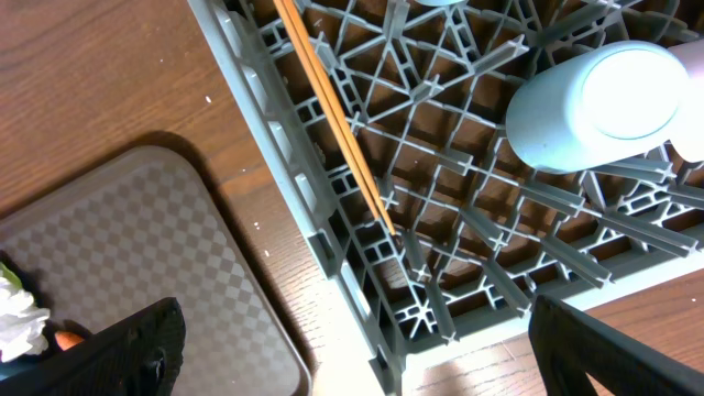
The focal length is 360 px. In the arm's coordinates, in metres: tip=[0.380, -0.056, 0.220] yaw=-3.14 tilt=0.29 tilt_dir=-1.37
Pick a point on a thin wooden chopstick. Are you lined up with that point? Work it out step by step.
Thin wooden chopstick: at (326, 89)
Going straight down, the gripper lands at: (364, 202)
Error right in the picture ≈ -0.031 m
Error up in the picture ≈ 0.090 m
Picture right, in the arm's axes = (cos(yaw), sin(yaw)) = (cos(-3.14), sin(-3.14)) = (-1.000, -0.002)
Picture up, in the arm's axes = (-sin(yaw), cos(yaw)) = (0.002, -1.000)
Move = error right × picture right + error up × picture up = -0.031 × (-1.000, -0.002) + 0.090 × (0.002, -1.000) = (0.031, -0.090) m
New position = tip + move = (0.380, -0.056) + (0.031, -0.090) = (0.411, -0.146) m
Length of the move = √(0.031² + (-0.090)²) = 0.095 m
Lined up (within 0.02 m)? 0.095 ≥ 0.02, so no
